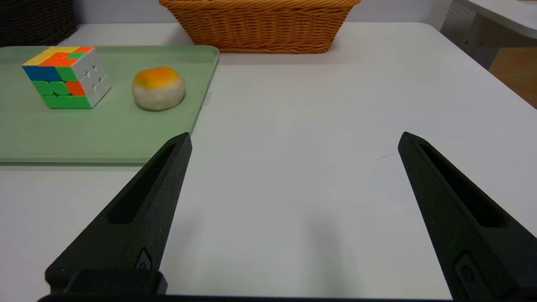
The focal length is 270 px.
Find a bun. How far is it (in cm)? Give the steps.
Location: (158, 87)
Opposite edges: (132, 94), (185, 83)
Span in pixels = sqrt((185 - 132)^2 + (94 - 83)^2) = 54 px
Physical span ≈ 6.2 cm
Distance = focal length * physical span / span in pixels = 270 * 6.2 / 54 = 31.0 cm
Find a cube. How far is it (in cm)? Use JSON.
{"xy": [67, 76], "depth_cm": 30.1}
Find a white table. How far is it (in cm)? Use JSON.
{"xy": [318, 125], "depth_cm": 31.0}
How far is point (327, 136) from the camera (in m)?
0.297
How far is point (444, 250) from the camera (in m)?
0.084
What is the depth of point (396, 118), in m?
0.320
